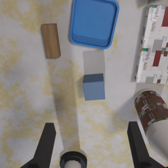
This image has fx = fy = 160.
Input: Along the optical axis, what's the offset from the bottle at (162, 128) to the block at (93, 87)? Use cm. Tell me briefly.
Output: Relative to the bottle at (162, 128), the block at (93, 87) is further back by 9 cm.
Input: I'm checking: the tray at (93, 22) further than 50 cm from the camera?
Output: no
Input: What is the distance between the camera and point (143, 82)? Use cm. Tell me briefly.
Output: The camera is separated from point (143, 82) by 38 cm.
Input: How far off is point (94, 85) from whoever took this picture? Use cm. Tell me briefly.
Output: In this image, the depth of point (94, 85) is roughly 36 cm.
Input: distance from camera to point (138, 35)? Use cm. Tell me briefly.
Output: The distance between the lens and point (138, 35) is 35 cm.
